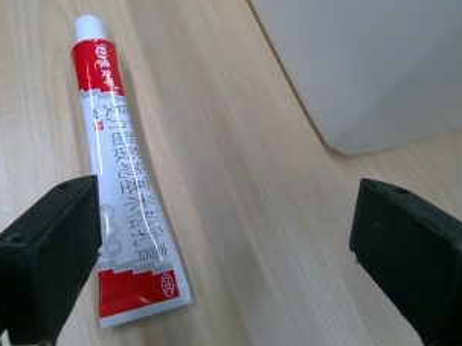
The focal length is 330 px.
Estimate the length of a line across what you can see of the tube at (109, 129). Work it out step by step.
Physical size ≈ 13.1 cm
Edge pixels: (87, 16), (147, 316)
Size in the image = sqrt((147 - 87)^2 + (316 - 16)^2) = 306 px
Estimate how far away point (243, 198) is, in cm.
15.1
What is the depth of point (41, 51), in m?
0.164
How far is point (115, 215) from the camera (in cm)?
12.4
